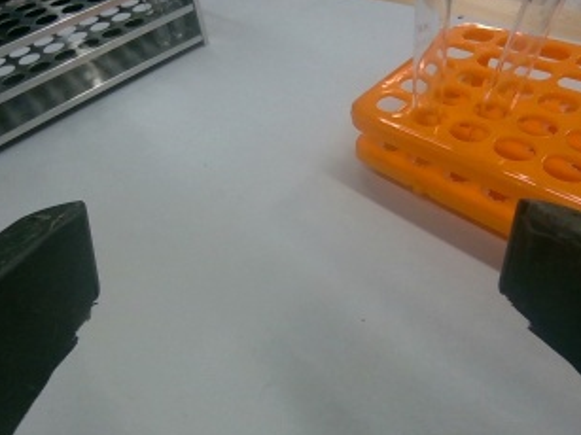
1. Find the depth of pixel x=233, y=244. (Unit: cm)
23.9 centimeters
2. Which has more distance from the camera: pixel x=564, y=233 or pixel x=580, y=120?
pixel x=580, y=120
3. Of pixel x=122, y=417 and pixel x=182, y=84, which sits deeper in the scene?
pixel x=182, y=84
4. Depth of pixel x=491, y=159 from the viewer? (Unit: cm)
19.5 centimeters
5. Can you measure pixel x=576, y=411 to pixel x=233, y=244? (Unit: cm)
17.2 centimeters
